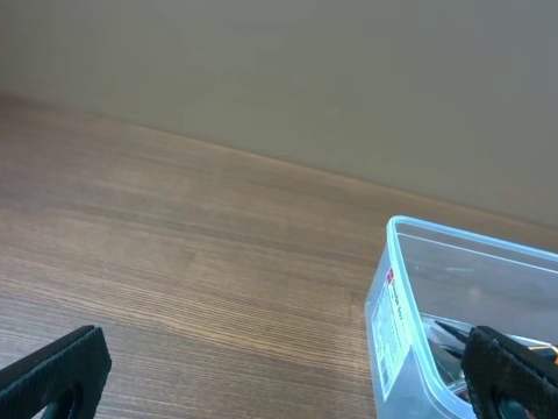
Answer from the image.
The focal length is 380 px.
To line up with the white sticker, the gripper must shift right.
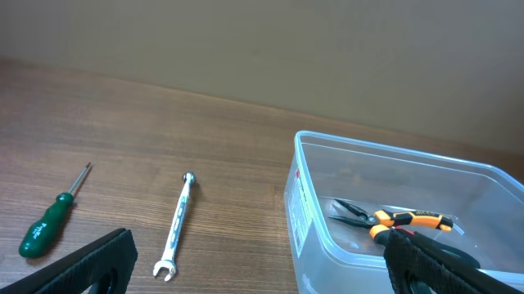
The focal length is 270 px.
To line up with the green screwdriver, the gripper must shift left.
